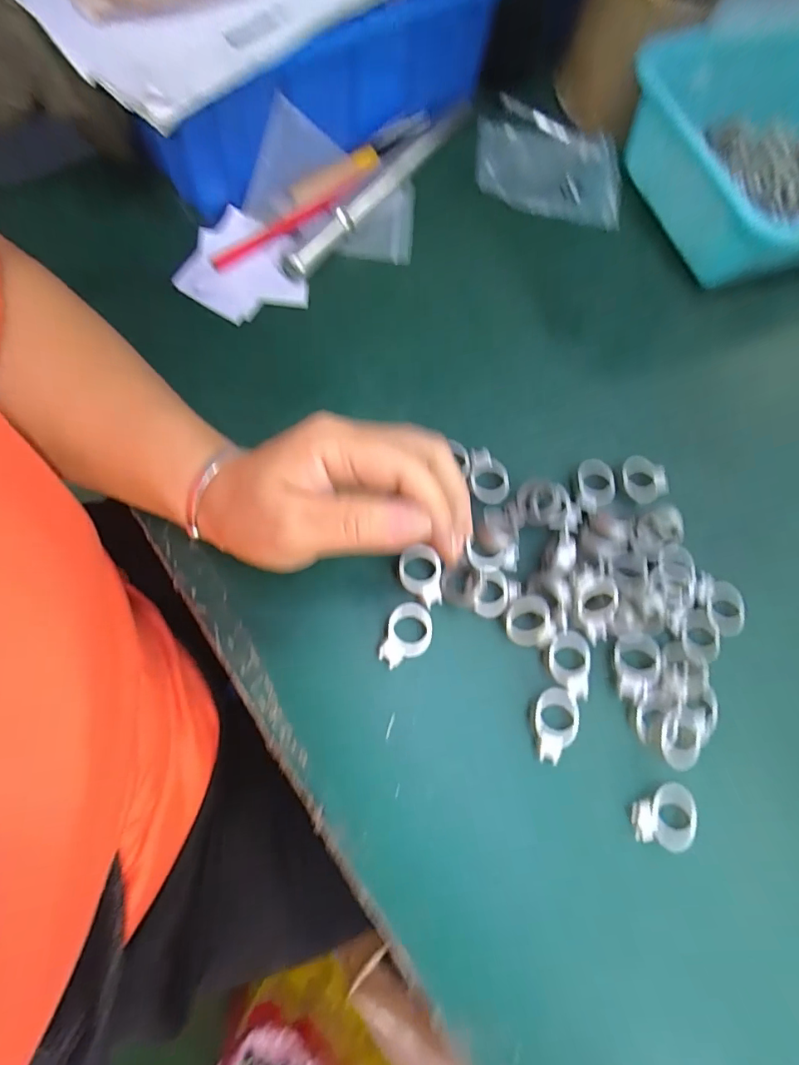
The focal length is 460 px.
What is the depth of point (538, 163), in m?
0.371
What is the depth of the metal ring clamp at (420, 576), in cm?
27.1
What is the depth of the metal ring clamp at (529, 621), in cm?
26.9
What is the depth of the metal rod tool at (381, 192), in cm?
35.8
